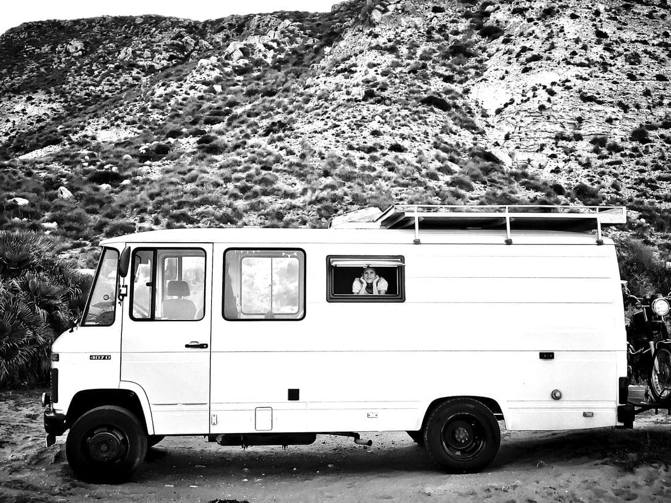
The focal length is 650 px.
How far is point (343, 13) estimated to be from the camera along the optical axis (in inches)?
2725

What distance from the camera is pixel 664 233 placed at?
32781 mm

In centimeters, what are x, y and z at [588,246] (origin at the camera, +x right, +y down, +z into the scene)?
(313, -7, 795)

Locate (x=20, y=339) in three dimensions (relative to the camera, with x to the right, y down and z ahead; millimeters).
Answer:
(-6311, 1746, 13197)

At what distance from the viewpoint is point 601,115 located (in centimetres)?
4368

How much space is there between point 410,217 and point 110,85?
62.8 meters

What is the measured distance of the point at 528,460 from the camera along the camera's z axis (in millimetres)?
8421

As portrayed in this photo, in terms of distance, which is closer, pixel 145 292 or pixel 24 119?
pixel 145 292

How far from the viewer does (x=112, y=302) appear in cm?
770

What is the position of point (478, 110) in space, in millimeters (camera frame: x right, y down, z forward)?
(10328, -10202, 46262)

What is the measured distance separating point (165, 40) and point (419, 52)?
1298 inches

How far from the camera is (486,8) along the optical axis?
192 ft

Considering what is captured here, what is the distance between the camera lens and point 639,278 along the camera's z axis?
20.8 meters

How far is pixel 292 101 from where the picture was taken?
48249mm

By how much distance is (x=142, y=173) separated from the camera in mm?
39040

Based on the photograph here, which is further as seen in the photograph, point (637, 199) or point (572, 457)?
point (637, 199)

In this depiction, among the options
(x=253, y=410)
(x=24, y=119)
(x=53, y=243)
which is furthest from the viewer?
(x=24, y=119)

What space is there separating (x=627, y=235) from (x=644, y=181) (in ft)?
26.5

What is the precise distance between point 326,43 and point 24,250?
50.7 meters

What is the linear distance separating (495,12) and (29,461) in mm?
57392

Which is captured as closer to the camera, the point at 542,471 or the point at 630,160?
the point at 542,471

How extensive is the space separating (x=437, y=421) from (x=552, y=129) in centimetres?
3913

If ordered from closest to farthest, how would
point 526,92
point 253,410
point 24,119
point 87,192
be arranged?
1. point 253,410
2. point 87,192
3. point 526,92
4. point 24,119
